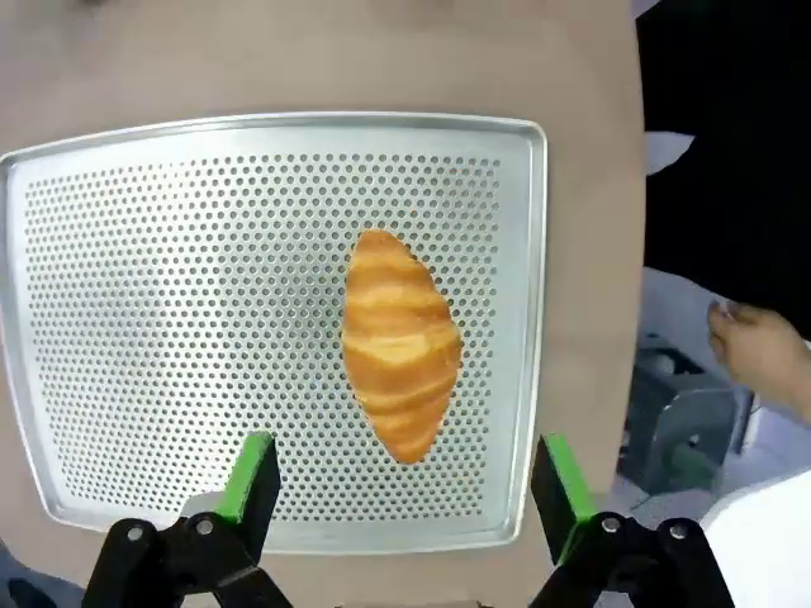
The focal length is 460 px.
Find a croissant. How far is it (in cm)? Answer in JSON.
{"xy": [402, 343], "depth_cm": 24.5}
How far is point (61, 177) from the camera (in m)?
0.254
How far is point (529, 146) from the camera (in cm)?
27.9
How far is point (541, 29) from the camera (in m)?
0.267
